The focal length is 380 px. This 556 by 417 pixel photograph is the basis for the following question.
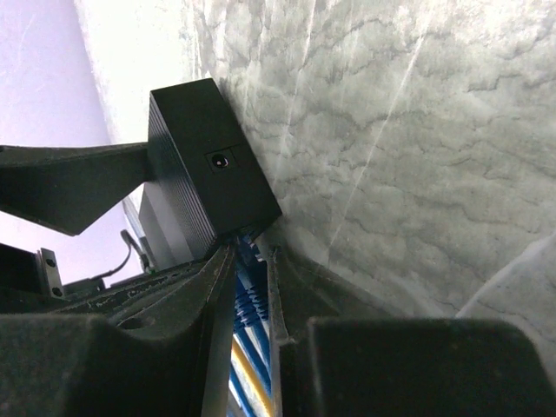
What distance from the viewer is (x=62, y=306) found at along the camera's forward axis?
0.465ft

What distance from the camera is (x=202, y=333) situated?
66 mm

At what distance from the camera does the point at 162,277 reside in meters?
0.15

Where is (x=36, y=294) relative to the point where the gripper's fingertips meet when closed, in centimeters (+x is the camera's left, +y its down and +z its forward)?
(10.1, 2.1, 1.9)

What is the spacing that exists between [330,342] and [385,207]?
67 millimetres

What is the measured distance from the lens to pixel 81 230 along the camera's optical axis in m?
0.21

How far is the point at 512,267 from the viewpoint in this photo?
7.0 cm

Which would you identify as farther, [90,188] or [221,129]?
[90,188]

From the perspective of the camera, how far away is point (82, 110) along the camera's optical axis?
0.62 metres

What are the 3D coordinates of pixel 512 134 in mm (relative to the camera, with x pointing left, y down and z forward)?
(-39, -12, 63)

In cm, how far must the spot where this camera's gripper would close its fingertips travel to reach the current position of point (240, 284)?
1.3

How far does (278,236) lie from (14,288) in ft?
0.39

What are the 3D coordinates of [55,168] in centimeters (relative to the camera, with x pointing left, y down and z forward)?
(10.9, -1.9, 18.0)

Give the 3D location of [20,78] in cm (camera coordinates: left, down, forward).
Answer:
(39.4, -19.8, 55.8)

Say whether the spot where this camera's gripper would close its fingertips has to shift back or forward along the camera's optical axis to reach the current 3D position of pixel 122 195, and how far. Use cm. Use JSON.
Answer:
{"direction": "forward", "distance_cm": 6.3}

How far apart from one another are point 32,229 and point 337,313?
732 millimetres

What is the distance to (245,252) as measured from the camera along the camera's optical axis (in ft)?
0.49

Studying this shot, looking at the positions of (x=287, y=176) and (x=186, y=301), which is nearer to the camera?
(x=186, y=301)

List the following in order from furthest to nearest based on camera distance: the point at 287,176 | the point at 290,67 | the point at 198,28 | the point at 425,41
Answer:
the point at 198,28 > the point at 287,176 > the point at 290,67 > the point at 425,41

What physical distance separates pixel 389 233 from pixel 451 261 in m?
0.02

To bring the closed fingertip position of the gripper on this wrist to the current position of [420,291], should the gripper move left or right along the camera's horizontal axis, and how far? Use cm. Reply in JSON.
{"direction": "right", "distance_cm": 4.5}

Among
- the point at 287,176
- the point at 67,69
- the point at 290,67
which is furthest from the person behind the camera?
the point at 67,69

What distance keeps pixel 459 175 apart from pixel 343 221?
0.04 meters

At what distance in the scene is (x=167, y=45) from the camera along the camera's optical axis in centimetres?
21.1

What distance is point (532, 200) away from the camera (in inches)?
2.49

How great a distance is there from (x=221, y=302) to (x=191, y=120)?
83 mm
